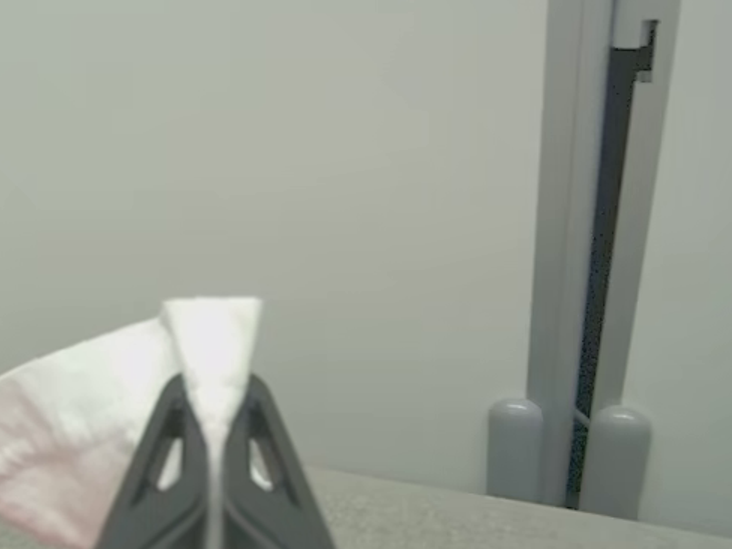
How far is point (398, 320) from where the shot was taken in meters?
0.57

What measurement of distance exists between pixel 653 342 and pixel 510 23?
22.8 centimetres

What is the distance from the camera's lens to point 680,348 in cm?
52.8

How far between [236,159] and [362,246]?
11.3 cm

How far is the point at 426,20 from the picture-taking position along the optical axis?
486 millimetres

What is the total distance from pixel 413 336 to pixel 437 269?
0.06 m

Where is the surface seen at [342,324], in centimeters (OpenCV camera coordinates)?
(-1.9, 3.9, 58.2)

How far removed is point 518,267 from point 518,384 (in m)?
0.09

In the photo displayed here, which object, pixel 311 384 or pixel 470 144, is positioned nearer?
pixel 470 144

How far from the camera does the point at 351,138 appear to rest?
1.722 feet

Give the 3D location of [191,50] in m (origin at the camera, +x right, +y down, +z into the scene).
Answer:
(-0.124, -0.159, 0.527)

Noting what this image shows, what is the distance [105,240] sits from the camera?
0.61m

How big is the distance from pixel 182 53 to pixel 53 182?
16.9 cm

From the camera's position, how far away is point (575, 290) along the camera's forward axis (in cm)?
53.1

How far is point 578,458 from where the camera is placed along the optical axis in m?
0.58

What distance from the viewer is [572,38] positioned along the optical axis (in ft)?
1.55

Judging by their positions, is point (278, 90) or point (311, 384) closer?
point (278, 90)

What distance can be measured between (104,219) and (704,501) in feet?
1.67

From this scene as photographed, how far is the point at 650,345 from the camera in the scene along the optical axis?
1.748 ft

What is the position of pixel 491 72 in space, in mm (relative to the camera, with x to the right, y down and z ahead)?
(74, -123, 488)
